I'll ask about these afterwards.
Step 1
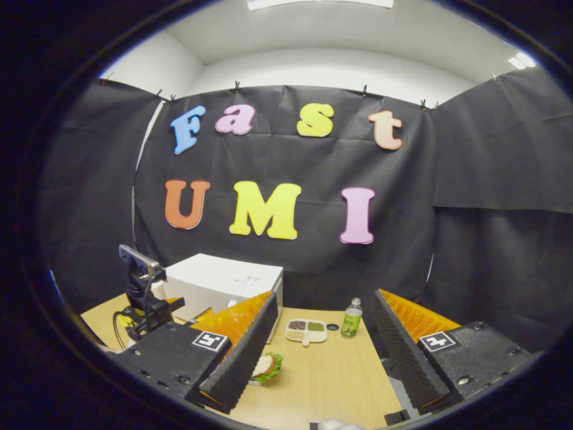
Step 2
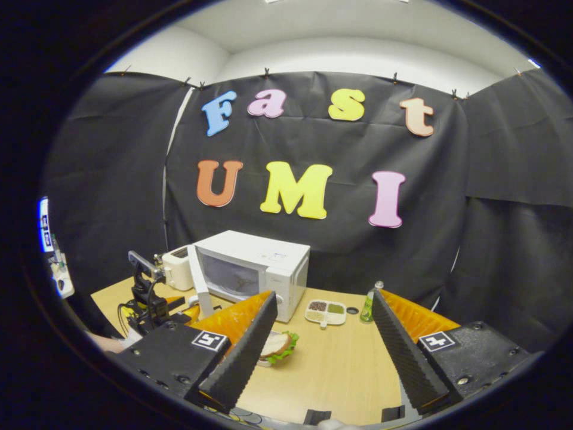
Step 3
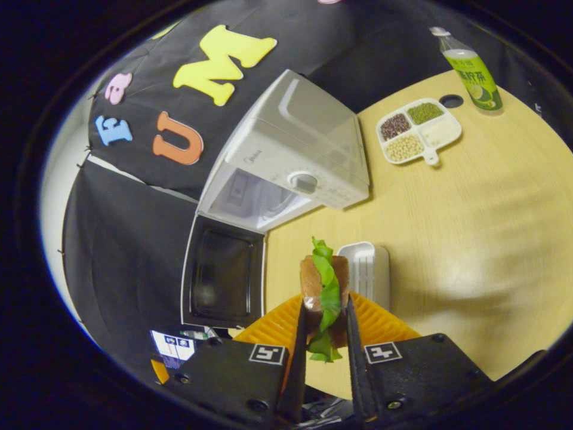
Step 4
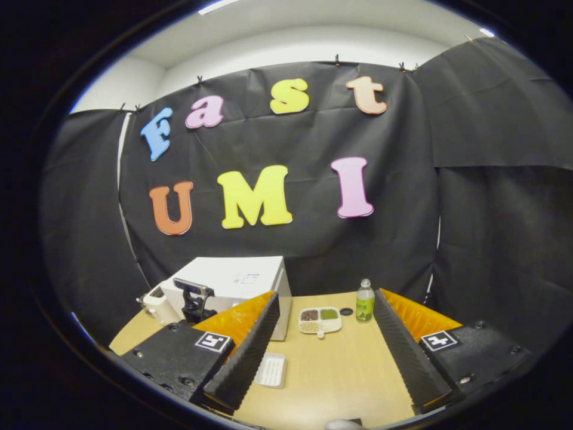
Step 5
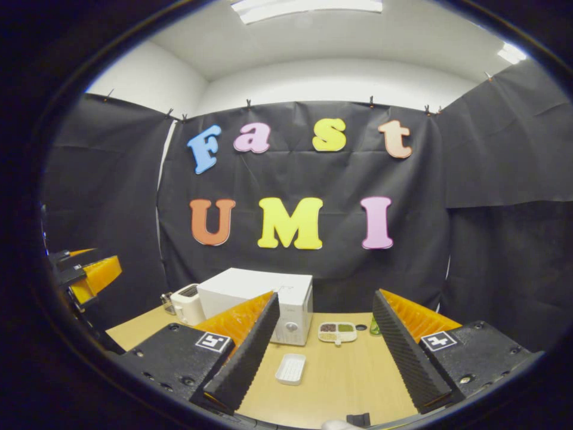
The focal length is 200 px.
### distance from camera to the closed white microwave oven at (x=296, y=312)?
Approximately 0.543 m

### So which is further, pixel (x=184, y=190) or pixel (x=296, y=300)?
Pixel (x=184, y=190)

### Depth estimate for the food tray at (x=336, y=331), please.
Approximately 0.653 m

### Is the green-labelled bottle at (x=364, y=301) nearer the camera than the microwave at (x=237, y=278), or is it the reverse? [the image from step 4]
The green-labelled bottle

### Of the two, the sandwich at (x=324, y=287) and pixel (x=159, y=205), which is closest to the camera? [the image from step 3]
The sandwich at (x=324, y=287)

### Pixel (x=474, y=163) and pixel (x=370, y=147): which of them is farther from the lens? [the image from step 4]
Pixel (x=370, y=147)

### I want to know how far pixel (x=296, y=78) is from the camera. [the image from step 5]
Approximately 1.150 m

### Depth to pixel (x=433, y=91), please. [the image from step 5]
Approximately 0.816 m

